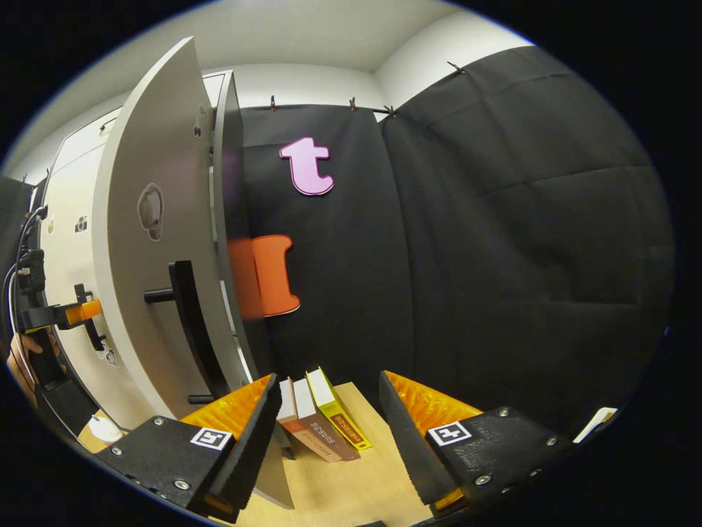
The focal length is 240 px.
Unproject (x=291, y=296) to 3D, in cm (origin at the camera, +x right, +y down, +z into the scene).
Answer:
(-21.4, 13.7, 81.9)

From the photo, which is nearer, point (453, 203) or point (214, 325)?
point (214, 325)

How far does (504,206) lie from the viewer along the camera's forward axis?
0.572 m

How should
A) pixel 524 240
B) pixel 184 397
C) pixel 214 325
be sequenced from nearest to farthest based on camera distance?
pixel 184 397 → pixel 214 325 → pixel 524 240

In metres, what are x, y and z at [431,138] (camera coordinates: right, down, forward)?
(0.345, -0.574, 0.792)

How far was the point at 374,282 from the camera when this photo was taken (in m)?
0.902

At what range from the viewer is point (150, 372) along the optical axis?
8.9cm

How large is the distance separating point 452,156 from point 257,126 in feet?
2.593

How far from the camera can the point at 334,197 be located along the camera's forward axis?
0.871m

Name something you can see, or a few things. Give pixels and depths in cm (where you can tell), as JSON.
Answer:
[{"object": "black cloth wall", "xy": [515, 241], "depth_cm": 55.4}, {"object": "wooden floor", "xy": [353, 476]}]

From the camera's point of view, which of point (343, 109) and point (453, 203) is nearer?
point (453, 203)

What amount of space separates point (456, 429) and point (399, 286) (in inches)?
34.70

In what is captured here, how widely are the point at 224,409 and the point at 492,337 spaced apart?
2.490 feet

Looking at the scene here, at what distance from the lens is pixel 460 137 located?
2.166 feet

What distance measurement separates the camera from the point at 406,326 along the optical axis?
93.0cm

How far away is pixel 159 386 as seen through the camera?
0.304 ft

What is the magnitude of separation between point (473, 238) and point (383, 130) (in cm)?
81.7

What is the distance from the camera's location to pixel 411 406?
9.4 centimetres
